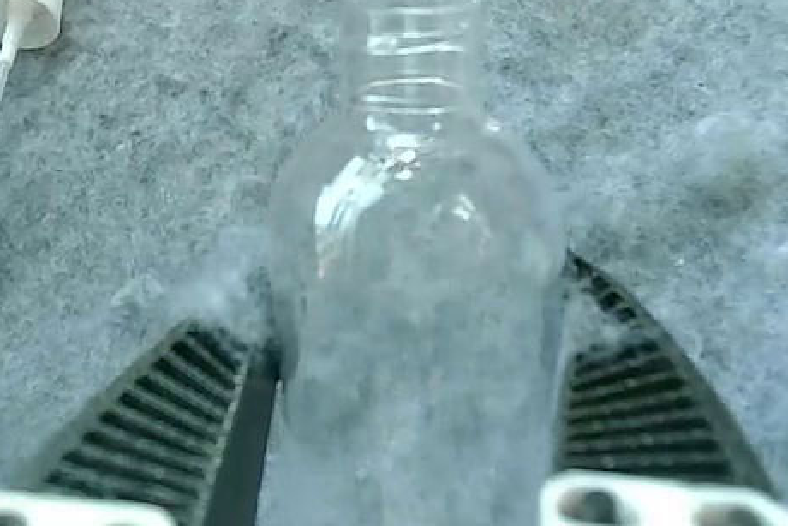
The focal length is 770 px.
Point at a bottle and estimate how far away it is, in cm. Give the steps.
Position in the image: (417, 247)
Edges: (273, 287), (554, 287)
Size in the image = 554 - 273 = 281 px
Real size: about 3.8 cm
Distance from the camera = focal length * real size / size in the image = 770 * 3.8 / 281 = 10.4 cm
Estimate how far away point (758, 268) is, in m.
0.179
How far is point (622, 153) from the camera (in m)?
0.198
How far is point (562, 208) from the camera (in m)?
0.192
